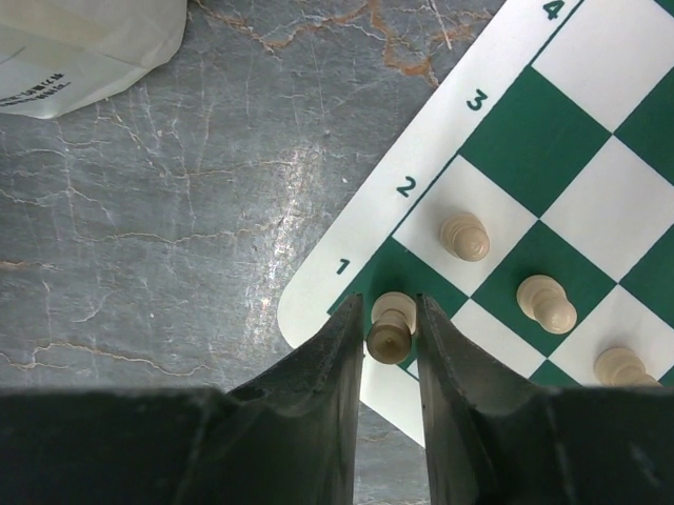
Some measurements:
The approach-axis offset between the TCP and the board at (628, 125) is 0.047 meters.
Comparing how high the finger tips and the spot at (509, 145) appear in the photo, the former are lower.
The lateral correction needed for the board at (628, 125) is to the right.
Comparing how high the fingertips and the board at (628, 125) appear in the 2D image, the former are lower.
